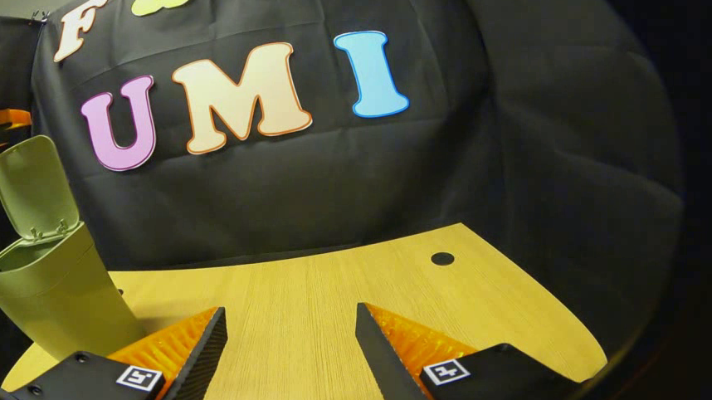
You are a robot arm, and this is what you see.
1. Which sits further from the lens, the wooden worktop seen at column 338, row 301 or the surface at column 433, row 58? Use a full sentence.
Given the surface at column 433, row 58 and the wooden worktop seen at column 338, row 301, the farther one from the lens is the surface at column 433, row 58.
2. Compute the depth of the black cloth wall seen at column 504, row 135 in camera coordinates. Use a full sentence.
Along the camera's viewing axis, the black cloth wall seen at column 504, row 135 is 79.3 cm out.
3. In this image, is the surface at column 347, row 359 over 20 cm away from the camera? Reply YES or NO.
YES.
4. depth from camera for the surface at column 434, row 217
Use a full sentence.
The z-distance from the camera to the surface at column 434, row 217 is 81.6 cm.
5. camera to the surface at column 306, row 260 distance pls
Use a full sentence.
In this image, the depth of the surface at column 306, row 260 is roughly 61.2 cm.
